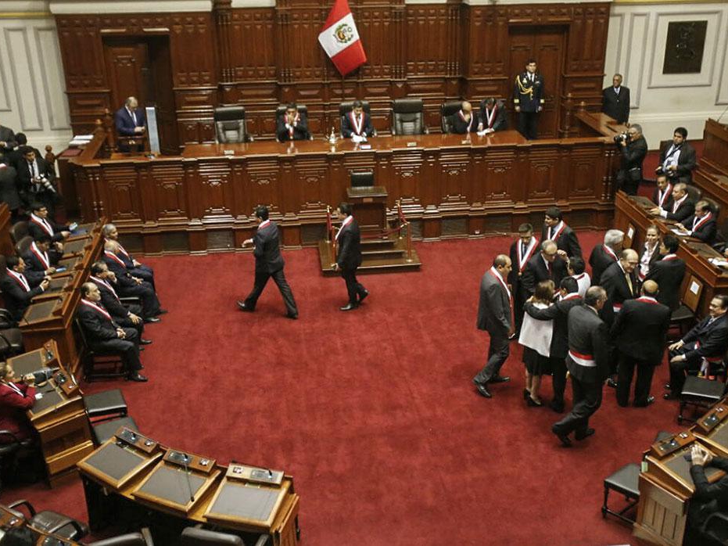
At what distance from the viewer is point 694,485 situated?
528cm

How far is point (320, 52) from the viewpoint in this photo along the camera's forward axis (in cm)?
1402

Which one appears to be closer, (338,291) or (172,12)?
(338,291)

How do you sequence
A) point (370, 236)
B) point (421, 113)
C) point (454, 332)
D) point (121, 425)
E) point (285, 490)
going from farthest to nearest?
point (421, 113) > point (370, 236) > point (454, 332) > point (121, 425) > point (285, 490)

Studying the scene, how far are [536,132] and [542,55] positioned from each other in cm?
144

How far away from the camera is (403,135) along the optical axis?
1290 centimetres

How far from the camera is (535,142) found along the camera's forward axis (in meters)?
11.5

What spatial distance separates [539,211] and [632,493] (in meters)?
6.45

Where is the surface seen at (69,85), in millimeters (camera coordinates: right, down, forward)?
(-5139, -3266, 13629)

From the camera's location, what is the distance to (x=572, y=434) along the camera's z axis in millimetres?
7316

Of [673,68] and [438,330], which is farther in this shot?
[673,68]

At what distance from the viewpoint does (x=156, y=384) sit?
8145mm

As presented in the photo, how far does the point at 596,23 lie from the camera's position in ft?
46.4

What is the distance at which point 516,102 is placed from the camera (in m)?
13.9

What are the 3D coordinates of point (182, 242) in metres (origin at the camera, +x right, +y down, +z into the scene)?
(-2.65, -0.44, 11.39)

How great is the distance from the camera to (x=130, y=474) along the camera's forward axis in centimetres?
557

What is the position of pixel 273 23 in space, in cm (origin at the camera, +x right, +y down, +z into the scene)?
(-161, -445, 1384)

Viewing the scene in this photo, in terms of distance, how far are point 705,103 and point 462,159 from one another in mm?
6975

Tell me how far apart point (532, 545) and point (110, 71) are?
37.0 feet

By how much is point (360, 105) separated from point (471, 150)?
226 centimetres

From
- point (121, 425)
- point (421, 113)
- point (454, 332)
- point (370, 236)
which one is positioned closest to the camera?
point (121, 425)

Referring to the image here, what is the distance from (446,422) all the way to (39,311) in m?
4.27
